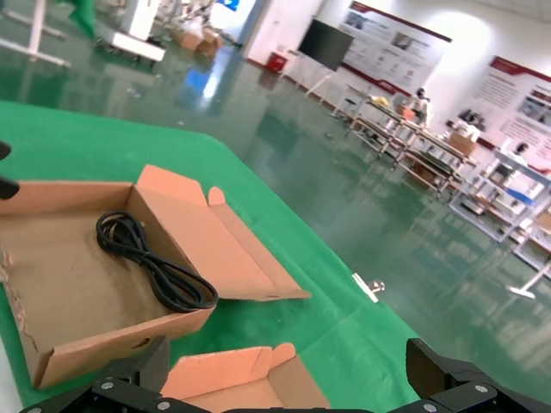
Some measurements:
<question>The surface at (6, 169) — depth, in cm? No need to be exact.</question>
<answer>49 cm</answer>
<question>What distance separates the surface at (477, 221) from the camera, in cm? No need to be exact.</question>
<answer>406 cm</answer>
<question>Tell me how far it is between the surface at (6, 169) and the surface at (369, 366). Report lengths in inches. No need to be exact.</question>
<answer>24 in</answer>
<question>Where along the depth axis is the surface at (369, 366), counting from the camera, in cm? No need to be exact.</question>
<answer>50 cm</answer>
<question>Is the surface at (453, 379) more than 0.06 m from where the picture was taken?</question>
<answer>yes</answer>
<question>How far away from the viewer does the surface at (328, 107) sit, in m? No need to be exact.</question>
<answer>5.80 m</answer>
